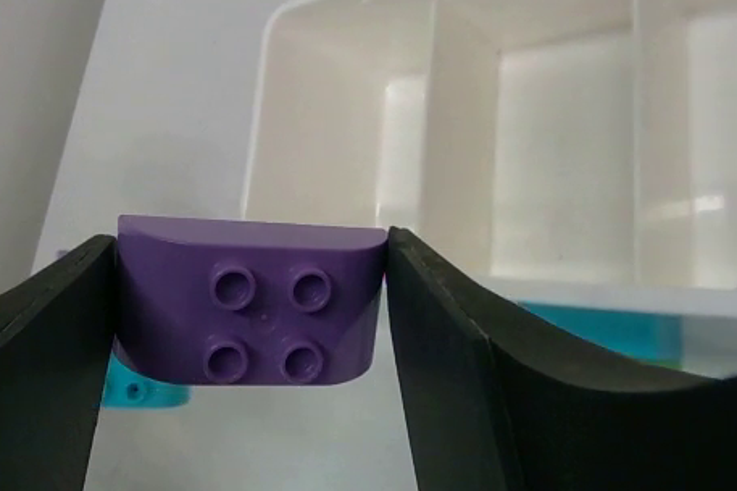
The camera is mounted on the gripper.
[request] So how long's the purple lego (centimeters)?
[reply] 5.4 cm
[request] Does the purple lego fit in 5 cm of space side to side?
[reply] yes
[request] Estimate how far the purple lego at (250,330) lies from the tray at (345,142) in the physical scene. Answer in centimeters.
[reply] 24.2 cm
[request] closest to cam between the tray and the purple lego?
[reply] the purple lego
